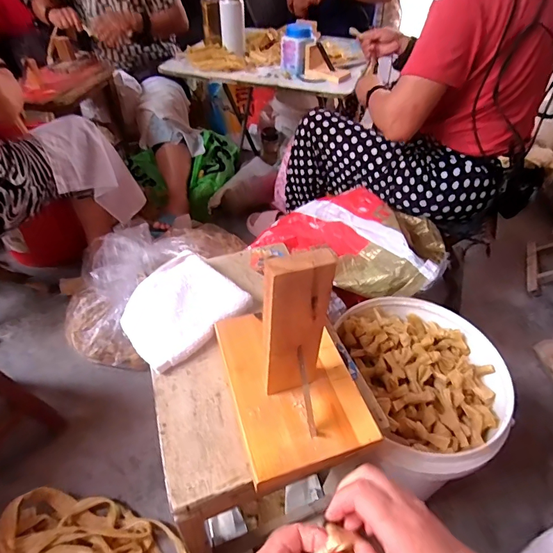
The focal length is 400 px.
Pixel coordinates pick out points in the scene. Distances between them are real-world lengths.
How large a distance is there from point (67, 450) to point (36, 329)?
37.2 centimetres

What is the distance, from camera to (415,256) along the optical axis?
78.5 cm

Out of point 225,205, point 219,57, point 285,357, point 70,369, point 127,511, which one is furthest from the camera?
point 225,205

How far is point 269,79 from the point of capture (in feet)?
3.721

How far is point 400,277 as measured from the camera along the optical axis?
78.3 centimetres

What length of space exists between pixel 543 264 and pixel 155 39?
166.3cm

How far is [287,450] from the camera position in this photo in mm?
406

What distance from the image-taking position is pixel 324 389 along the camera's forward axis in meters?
0.456

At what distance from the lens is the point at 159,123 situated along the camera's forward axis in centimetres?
139.7

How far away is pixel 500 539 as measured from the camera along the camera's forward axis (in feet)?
2.553

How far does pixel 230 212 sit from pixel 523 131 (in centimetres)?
90.9

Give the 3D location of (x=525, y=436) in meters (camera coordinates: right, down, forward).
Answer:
(0.547, 0.353, 0.875)

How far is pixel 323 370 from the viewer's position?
18.62 inches

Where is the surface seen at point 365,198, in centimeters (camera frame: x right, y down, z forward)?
(20.4, -17.9, 91.3)

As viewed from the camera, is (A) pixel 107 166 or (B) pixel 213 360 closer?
(B) pixel 213 360

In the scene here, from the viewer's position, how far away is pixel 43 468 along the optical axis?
834mm

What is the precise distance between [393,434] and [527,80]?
2.403 ft

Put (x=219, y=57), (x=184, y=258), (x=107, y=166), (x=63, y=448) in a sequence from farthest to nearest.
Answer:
(x=219, y=57), (x=107, y=166), (x=63, y=448), (x=184, y=258)

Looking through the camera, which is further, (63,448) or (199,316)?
(63,448)

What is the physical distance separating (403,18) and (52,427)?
2.594 metres

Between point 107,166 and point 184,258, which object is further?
point 107,166

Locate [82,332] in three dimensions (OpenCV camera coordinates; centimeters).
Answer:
(-49.0, 14.2, 100.7)

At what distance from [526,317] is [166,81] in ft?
4.813
